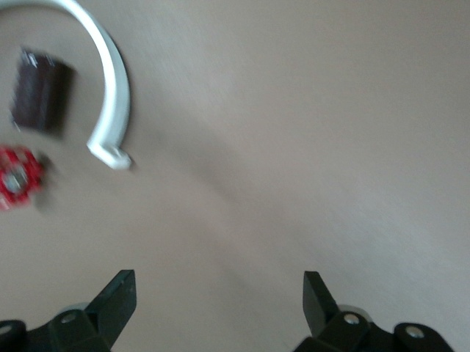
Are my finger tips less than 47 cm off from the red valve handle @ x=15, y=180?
Yep.

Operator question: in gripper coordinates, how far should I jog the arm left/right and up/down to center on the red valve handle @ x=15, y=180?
Left by 16.8 cm and up by 5.6 cm.

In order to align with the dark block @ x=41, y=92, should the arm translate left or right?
Left.

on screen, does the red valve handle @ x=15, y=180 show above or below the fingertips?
Above.

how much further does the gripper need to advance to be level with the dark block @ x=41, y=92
7.1 cm.

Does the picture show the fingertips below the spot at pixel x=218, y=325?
Nope.

